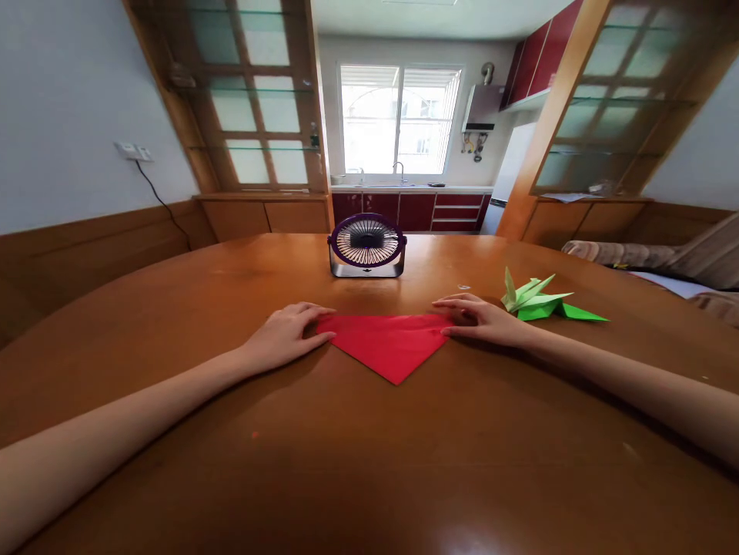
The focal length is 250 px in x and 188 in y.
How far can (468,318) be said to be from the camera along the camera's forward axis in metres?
0.40

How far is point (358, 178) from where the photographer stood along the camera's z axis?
318.5cm

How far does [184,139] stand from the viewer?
1565 millimetres

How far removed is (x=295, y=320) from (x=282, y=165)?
1974mm

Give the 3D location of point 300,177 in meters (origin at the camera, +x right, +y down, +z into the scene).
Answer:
(-0.508, -0.990, 1.851)

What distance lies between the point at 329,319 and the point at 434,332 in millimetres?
166

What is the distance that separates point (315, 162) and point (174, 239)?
3.573ft

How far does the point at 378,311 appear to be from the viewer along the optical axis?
0.45 metres

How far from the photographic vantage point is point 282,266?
0.59 metres

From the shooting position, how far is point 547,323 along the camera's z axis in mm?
388

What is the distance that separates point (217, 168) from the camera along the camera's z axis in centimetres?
181.7

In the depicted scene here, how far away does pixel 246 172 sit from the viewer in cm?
184.3

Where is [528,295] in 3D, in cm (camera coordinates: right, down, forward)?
(26.2, 4.0, 39.7)

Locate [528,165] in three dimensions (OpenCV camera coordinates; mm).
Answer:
(1139, -1064, 1741)

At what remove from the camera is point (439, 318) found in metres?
0.39

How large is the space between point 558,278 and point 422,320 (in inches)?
16.80

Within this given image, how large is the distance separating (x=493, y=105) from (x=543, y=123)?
178.4 cm

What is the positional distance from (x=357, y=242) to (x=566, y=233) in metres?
2.07
